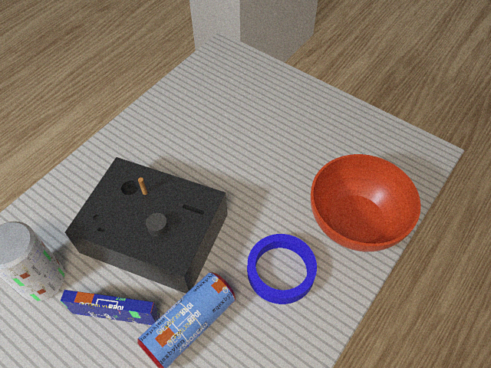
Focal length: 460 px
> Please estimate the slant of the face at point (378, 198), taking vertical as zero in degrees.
47°
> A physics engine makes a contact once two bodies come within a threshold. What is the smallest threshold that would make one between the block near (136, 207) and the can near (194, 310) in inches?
0.2 inches
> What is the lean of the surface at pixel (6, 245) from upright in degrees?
90°
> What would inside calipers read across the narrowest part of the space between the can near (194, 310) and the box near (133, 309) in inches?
0.2 inches
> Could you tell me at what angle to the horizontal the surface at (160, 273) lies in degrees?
90°
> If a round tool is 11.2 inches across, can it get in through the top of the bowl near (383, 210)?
No
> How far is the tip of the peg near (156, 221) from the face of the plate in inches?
0.7 inches
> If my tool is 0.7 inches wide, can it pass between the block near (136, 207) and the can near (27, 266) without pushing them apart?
Yes
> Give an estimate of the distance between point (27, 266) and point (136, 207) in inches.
6.4 inches
